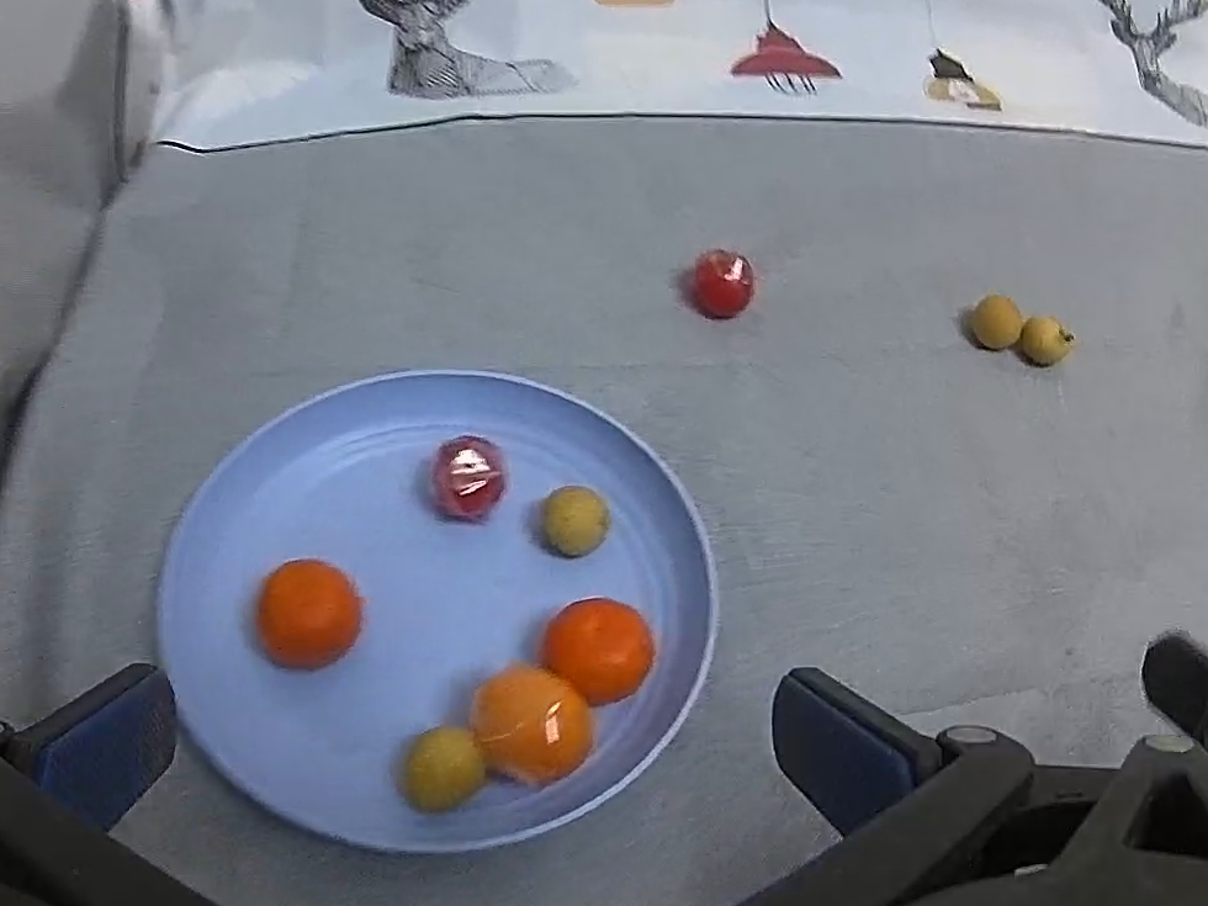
- the red fruit at pixel (x=467, y=472) camera range: 0.345 meters
- width of the orange fruit at pixel (x=529, y=722) in scene: 0.036 meters
- the blue plate width, estimated: 0.197 meters
- the orange fruit at pixel (x=529, y=722) / the red fruit at pixel (x=467, y=472) distance: 0.104 meters
- the blue plate depth from viewpoint: 0.337 meters
- the orange fruit at pixel (x=529, y=722) z distance from camera: 0.277 meters
